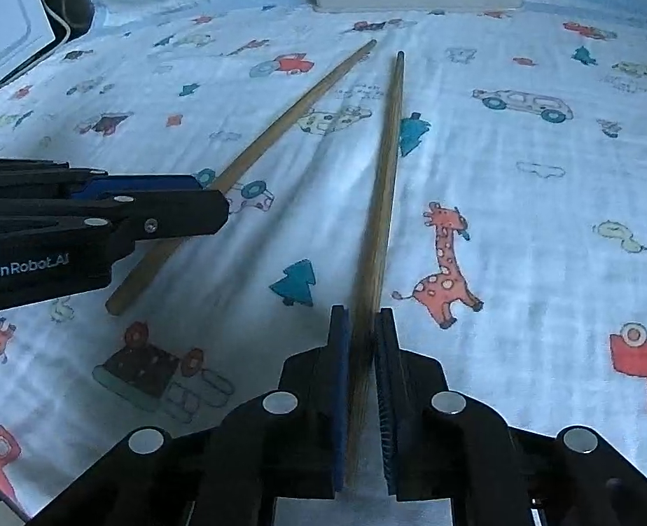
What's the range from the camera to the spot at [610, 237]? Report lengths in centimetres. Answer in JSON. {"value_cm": 13.7}
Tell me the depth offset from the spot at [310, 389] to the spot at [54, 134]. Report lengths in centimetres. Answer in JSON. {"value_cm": 19.5}
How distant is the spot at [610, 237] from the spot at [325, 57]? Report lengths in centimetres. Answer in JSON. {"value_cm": 21.8}
